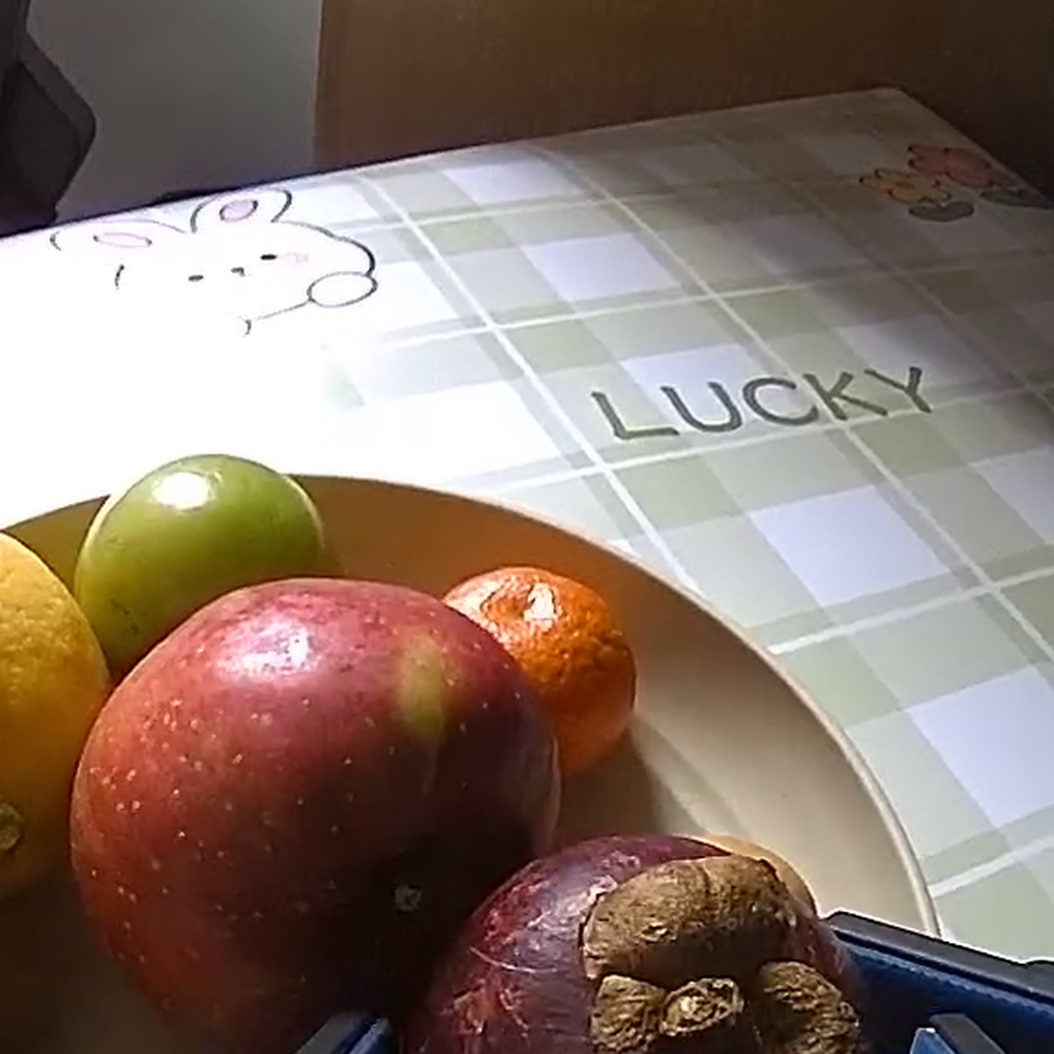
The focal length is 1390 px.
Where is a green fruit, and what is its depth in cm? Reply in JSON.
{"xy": [198, 550], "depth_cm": 20.4}
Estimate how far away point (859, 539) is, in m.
0.302
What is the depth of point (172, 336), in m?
0.317
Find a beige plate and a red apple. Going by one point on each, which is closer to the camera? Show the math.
Beige plate: pixel (770, 744), depth ≈ 22.8 cm
Red apple: pixel (309, 800), depth ≈ 15.7 cm
Depths: 15.7 < 22.8
Answer: red apple
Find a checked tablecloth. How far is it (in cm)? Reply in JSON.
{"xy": [1047, 578], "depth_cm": 30.3}
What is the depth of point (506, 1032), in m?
0.139
